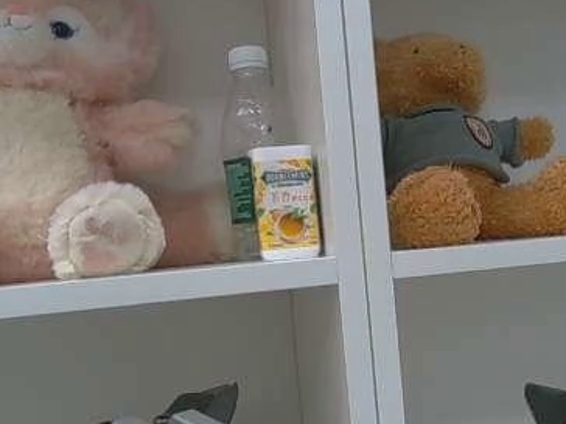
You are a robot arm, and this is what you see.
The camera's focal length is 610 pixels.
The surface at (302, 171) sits 43 cm from the camera.
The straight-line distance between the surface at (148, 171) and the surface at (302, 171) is 15 cm.
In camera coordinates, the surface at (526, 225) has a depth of 49 cm.
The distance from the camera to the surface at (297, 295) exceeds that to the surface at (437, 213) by 16 cm.
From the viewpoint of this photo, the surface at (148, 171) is 51 cm away.
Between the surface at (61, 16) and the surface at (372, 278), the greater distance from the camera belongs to the surface at (61, 16).
